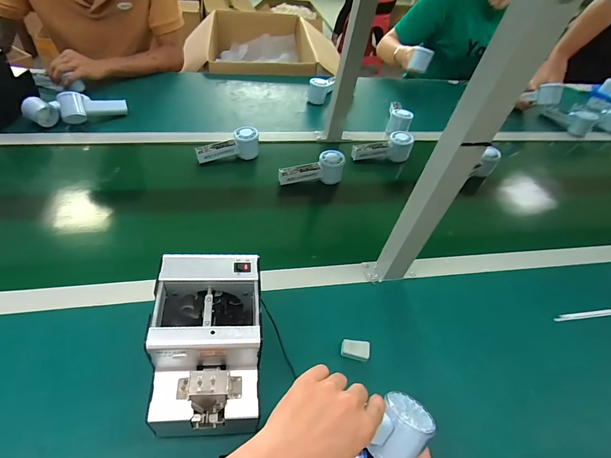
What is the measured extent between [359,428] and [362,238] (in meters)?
0.834

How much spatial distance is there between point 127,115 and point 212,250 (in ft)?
1.660

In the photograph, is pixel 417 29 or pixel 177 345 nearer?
pixel 177 345

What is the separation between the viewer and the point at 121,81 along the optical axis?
3.197 feet

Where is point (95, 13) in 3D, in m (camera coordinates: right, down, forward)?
(-0.629, -0.644, 0.968)

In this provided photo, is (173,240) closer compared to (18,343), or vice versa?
(18,343)

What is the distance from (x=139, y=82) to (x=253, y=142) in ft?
1.618

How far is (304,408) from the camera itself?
0.295m

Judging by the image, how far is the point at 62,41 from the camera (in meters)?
0.976

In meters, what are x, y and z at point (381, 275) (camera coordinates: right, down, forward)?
(0.135, 0.084, 0.637)

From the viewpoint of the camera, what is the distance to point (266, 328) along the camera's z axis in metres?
0.510

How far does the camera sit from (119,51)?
1.044 metres

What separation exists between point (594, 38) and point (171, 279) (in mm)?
2112

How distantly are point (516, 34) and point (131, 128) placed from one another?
84.9cm

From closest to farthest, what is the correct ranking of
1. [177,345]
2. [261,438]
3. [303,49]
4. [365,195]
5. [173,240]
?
1. [261,438]
2. [177,345]
3. [365,195]
4. [173,240]
5. [303,49]

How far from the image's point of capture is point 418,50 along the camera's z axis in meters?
1.039

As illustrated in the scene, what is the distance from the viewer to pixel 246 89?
3.405ft

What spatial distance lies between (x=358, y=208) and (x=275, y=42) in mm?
903

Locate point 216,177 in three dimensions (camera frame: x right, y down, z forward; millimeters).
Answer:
(-224, -129, 836)

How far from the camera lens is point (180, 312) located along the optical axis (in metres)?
0.455

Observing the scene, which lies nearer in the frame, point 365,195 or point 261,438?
point 261,438

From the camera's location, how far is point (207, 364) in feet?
1.346

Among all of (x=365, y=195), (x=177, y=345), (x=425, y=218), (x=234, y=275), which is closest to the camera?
(x=177, y=345)
